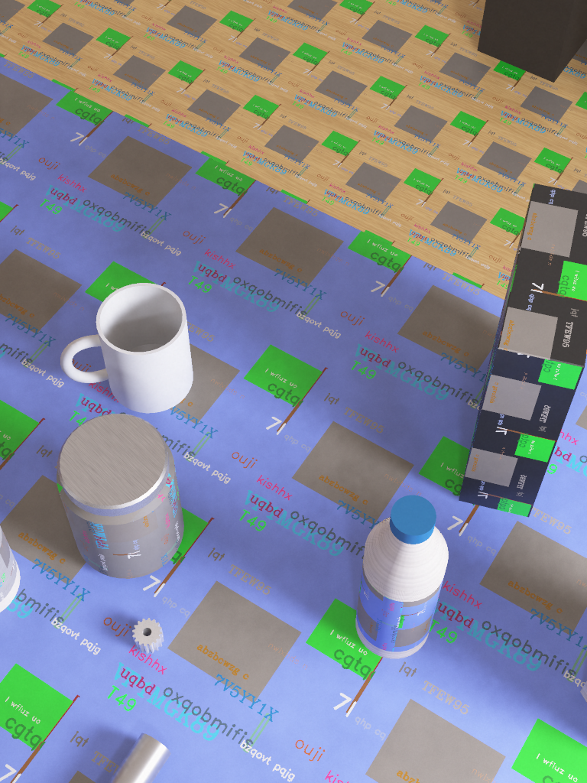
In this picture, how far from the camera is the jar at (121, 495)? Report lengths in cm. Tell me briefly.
Depth: 86.9 cm.

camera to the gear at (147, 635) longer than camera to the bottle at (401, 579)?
yes

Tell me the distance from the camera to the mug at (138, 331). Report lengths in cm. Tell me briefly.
Approximately 106.7 cm.

